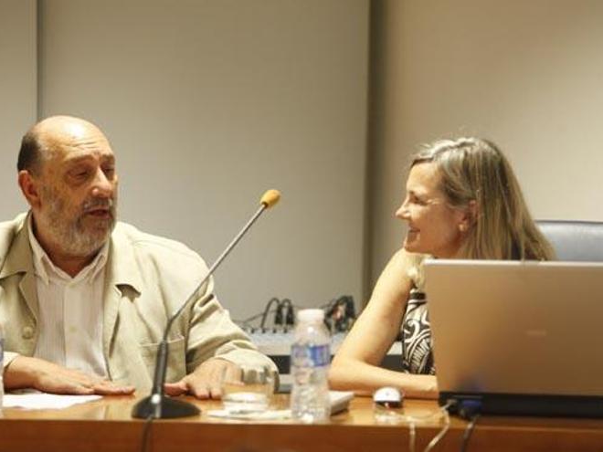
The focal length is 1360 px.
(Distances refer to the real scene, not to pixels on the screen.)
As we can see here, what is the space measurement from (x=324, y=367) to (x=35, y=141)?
1.18m

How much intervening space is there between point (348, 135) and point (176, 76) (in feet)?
2.23

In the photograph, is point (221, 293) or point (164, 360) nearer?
point (164, 360)

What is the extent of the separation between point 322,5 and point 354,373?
2376 mm

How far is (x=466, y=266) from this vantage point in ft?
8.03

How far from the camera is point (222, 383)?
2787 mm

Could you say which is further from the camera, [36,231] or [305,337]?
[36,231]

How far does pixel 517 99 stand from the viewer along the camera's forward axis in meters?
4.29

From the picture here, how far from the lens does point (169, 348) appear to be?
325cm

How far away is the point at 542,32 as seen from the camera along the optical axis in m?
4.13

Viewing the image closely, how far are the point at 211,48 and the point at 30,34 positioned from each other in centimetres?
66

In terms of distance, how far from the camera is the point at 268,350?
445cm

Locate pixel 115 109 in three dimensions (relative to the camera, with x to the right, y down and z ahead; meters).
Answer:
(-0.68, -0.43, 4.96)

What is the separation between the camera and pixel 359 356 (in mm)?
3159

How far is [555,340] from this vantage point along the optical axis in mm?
2425

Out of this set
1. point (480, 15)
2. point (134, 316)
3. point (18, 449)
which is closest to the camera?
point (18, 449)

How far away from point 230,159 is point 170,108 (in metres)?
0.29

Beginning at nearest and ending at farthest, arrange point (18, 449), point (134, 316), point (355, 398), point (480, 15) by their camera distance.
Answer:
point (18, 449) → point (355, 398) → point (134, 316) → point (480, 15)

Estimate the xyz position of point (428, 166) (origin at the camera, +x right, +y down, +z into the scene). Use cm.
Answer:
(30, -14, 319)

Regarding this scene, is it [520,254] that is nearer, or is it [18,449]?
[18,449]

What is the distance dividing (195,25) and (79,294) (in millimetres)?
1913

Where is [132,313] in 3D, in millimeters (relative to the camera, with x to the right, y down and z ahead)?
(-414, 214, 3315)

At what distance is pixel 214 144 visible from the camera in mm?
5039
